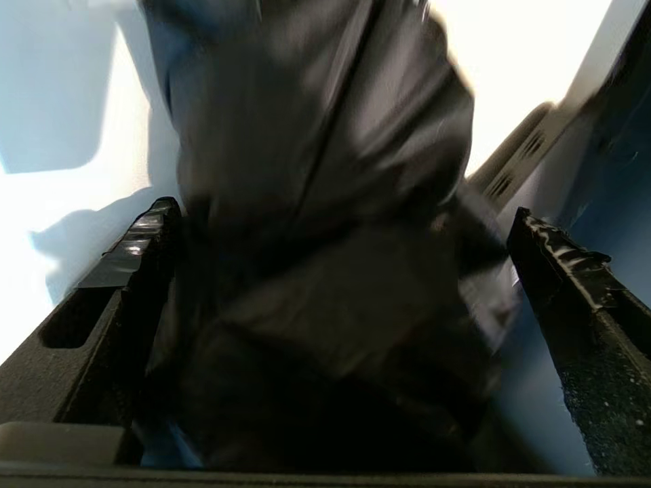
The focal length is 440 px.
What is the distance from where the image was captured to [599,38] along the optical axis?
0.241m

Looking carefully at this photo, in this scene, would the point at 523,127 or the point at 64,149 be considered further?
the point at 523,127

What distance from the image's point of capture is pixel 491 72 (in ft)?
0.665

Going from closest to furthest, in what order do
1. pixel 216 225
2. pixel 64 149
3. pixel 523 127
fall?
1. pixel 216 225
2. pixel 64 149
3. pixel 523 127

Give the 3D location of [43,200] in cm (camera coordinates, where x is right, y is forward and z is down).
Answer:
(-8.1, 12.1, -1.3)

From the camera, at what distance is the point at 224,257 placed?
3.83 inches

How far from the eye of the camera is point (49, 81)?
10.4 cm

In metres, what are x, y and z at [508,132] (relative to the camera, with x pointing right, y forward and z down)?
(0.099, 0.240, -0.061)

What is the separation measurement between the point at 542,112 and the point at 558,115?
16mm

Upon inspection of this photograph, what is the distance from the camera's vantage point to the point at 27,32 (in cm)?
9.5

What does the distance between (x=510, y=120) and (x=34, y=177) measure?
219 mm

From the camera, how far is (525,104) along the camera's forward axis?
0.235 m

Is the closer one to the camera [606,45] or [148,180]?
[148,180]

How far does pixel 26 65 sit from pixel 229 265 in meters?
0.067

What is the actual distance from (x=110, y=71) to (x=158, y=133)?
22 millimetres

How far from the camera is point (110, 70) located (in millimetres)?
111

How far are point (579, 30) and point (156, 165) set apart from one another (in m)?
0.221

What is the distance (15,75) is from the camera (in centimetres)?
9.9

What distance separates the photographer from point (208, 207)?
91 mm

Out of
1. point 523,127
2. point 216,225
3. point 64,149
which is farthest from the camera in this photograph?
point 523,127

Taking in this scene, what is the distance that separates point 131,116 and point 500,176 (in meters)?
0.203

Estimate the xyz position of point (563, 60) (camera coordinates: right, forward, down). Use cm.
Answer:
(12.4, 23.2, -9.6)

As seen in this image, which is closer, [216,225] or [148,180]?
[216,225]
